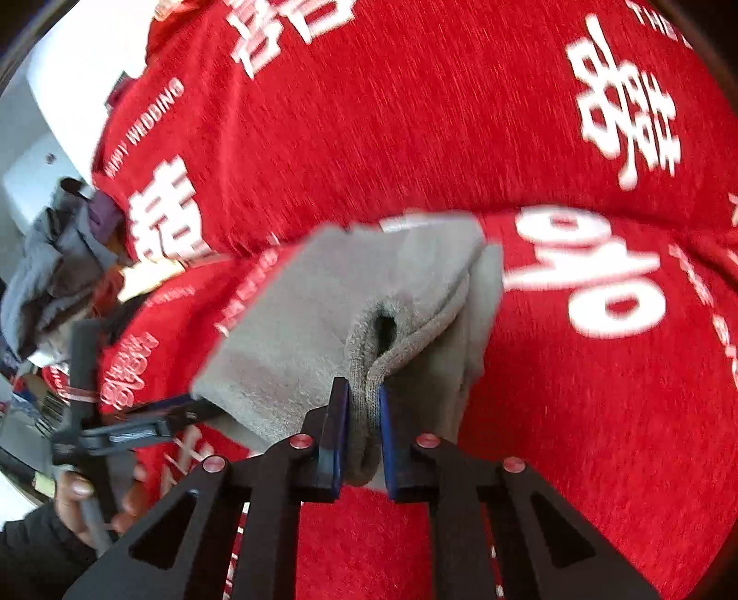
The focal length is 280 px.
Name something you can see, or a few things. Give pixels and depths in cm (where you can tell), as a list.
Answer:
- grey garment [332,319]
- red printed cloth [577,393]: 14.6 cm

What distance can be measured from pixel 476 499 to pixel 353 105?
0.342 meters

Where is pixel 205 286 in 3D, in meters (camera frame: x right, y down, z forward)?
(-0.302, -0.055, 0.475)

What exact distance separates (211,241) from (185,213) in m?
0.094

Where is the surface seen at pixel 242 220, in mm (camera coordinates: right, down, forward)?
(-207, -159, 429)

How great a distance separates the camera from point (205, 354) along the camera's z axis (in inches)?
13.06

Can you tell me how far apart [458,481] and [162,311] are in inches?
24.79

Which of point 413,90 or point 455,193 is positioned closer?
point 413,90

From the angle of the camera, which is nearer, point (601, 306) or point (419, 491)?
point (419, 491)

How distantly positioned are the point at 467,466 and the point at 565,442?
120 millimetres

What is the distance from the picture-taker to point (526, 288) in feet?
0.717

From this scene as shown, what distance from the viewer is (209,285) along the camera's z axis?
0.455 m

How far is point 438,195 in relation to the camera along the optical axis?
30.4cm

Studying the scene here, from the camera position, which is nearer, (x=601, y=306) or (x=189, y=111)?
(x=601, y=306)

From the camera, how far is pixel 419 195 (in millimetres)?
311

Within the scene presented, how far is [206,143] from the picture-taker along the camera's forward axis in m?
0.375

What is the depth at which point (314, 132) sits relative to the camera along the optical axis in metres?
0.288

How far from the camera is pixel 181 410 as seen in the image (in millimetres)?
168
